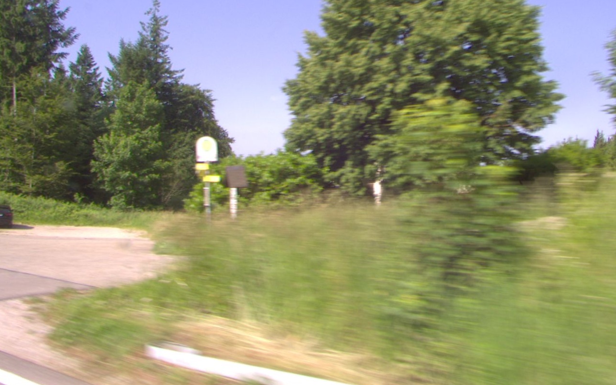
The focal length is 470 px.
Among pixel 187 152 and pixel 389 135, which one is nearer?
pixel 389 135

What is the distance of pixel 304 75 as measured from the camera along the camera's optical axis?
18.9 m

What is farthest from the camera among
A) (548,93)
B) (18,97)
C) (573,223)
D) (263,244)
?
(18,97)

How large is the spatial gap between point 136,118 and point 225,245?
49.8 m

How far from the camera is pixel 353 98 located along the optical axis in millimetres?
18703

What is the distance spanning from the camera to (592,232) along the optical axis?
4.71 meters

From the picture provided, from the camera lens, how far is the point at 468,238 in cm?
451

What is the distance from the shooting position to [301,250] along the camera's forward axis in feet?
18.2

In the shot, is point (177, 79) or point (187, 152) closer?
point (187, 152)

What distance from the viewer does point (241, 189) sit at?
17.6 m

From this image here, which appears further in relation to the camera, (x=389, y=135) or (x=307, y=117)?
(x=307, y=117)

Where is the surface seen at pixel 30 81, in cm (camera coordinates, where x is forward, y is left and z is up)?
(5109, 2788, 1085)

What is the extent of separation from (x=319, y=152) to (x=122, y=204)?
36.5 meters

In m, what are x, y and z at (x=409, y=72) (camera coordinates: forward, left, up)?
(15.42, -3.42, 3.87)

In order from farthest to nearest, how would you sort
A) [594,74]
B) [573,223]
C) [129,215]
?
[129,215], [594,74], [573,223]

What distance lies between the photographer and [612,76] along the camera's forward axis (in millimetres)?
14569

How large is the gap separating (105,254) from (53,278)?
13.7 feet

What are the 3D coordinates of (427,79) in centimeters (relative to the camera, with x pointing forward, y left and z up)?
(1511, -395, 358)

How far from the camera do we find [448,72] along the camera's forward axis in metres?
15.3

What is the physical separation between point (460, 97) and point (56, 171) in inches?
1729

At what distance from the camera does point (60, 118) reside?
160ft

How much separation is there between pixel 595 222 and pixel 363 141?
49.1 feet

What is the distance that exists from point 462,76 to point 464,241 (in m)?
11.8
